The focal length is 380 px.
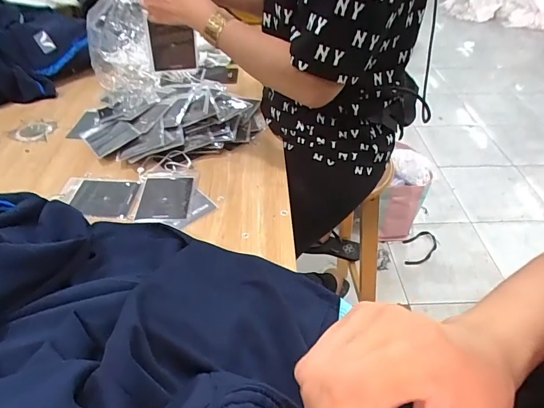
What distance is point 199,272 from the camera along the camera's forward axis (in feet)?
1.494

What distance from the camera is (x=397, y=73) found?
637 mm

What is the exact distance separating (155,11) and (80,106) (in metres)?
0.365

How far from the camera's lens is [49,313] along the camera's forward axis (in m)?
0.369

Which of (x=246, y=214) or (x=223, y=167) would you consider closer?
(x=246, y=214)

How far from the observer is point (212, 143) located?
717 mm

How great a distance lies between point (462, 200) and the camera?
5.781 feet

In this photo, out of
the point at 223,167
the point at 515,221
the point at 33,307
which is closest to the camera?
the point at 33,307

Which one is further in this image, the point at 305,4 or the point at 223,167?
the point at 223,167

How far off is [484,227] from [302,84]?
4.717ft

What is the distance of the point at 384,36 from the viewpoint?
1.748ft

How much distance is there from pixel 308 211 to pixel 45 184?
1.518 ft

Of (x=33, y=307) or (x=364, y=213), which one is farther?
(x=364, y=213)

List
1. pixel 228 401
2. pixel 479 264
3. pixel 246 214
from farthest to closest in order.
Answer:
pixel 479 264 → pixel 246 214 → pixel 228 401

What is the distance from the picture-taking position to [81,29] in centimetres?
90.7

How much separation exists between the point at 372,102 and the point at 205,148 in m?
0.306

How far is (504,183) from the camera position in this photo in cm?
184.1

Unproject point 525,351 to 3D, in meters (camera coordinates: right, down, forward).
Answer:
(0.134, 0.078, 0.204)

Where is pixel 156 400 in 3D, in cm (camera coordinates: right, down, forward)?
(-8.8, 14.9, 29.2)

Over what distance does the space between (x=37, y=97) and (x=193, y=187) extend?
0.490 metres

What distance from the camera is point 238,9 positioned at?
0.768 metres

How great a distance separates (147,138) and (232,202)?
22.0cm

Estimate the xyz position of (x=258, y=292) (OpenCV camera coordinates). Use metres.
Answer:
(-0.016, 0.103, 0.451)
